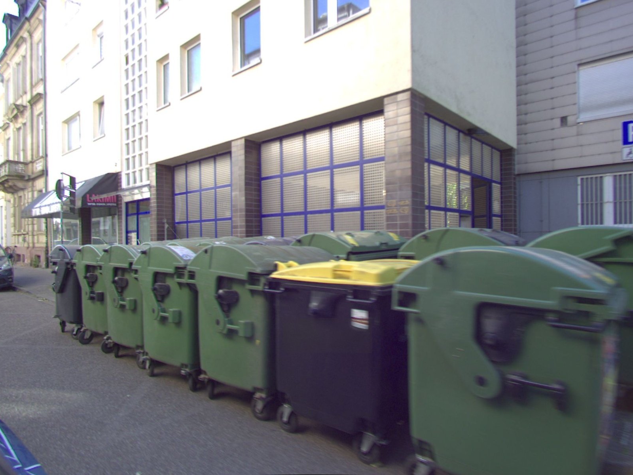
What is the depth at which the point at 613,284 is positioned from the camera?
161cm

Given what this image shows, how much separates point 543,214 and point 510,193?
38.0 inches

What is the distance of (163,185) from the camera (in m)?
12.2

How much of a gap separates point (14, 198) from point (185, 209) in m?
18.1

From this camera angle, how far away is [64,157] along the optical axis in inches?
694

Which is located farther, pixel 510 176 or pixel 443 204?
pixel 510 176

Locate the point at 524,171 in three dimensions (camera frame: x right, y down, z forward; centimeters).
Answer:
(562, -173, 1074)

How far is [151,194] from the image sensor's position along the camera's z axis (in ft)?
40.0

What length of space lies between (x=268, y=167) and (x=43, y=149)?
1655 centimetres

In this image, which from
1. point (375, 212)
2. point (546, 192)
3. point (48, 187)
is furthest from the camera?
point (48, 187)

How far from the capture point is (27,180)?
20967 millimetres

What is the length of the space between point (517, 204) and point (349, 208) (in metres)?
5.68

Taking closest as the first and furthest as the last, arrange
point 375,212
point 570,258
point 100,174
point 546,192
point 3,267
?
point 570,258
point 375,212
point 546,192
point 3,267
point 100,174

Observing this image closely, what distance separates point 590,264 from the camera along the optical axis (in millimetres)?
1757

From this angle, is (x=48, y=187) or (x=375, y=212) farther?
(x=48, y=187)

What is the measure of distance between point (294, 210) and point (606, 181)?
7659mm

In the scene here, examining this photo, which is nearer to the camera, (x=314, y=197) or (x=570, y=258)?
(x=570, y=258)

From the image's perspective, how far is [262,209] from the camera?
9.50m

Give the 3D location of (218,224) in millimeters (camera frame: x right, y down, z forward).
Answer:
(-2713, -340, 10835)

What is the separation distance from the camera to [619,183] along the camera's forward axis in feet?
31.3

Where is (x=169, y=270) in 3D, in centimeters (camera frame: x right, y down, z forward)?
(-142, 31, 381)

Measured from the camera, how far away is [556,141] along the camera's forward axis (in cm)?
1021

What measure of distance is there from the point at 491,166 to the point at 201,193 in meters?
7.98
